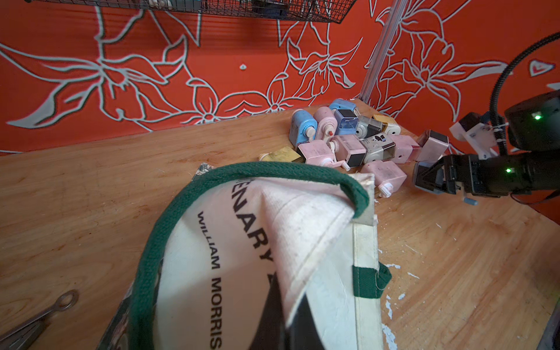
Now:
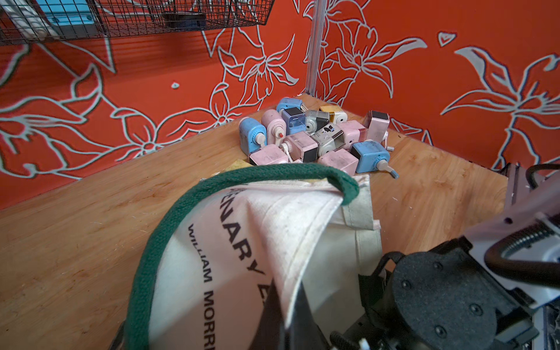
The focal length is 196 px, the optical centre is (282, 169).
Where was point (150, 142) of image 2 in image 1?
[210, 113]
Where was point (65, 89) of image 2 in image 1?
[159, 53]
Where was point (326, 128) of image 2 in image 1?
[378, 137]
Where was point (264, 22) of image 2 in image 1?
[340, 21]
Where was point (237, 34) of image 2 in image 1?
[308, 28]
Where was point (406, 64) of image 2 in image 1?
[481, 89]
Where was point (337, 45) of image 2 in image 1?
[405, 56]
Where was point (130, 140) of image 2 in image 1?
[196, 108]
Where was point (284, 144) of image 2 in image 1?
[332, 143]
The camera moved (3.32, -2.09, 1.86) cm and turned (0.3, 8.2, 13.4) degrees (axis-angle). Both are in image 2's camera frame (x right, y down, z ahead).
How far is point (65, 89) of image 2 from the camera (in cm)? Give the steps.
Match in image 1: (159, 53)
Lens distortion: small, but non-square pixels can throw off triangulation
Depth by eye ≈ 39.1 cm
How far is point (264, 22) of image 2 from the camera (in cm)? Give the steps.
Match in image 1: (340, 21)
Lens distortion: small, but non-square pixels can throw off triangulation
Depth by eye ≈ 48.2 cm
